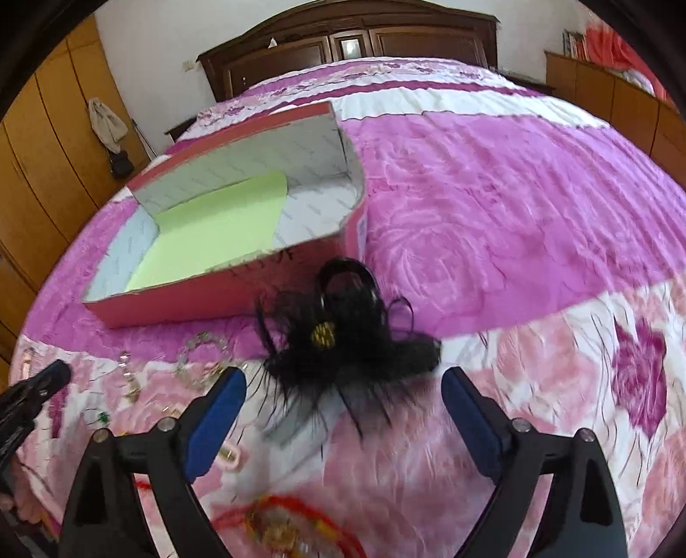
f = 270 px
<question>Which of the two, the spot at column 414, row 343 or the shallow red box near column 203, row 300, is further from the camera? Format: JSON</question>
<answer>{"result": "shallow red box near column 203, row 300"}</answer>
<question>Does the spot at column 520, row 329 lie farther from the camera than the spot at column 519, row 271? Format: JSON</question>
<answer>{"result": false}</answer>
<question>distance camera the black feather hairpiece near column 342, row 339
Report lengths in millimeters. Format: JSON</question>
<answer>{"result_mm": 114}</answer>
<question>depth from camera for the spot at column 142, row 146
Report lengths in millimeters. Format: JSON</question>
<answer>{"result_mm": 1633}</answer>
<question>Estimate the camera's range to the spot at column 175, row 234. Report lengths in millimeters. Format: JSON</question>
<answer>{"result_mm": 277}</answer>
<question>Tell me the distance from the camera to the spot at column 245, row 458. Report lengths in millimeters. Format: JSON</question>
<answer>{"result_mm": 111}</answer>
<question>What is the depth value of the spot at column 389, row 270? Report lengths in millimeters. Format: JSON</question>
<answer>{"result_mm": 167}</answer>
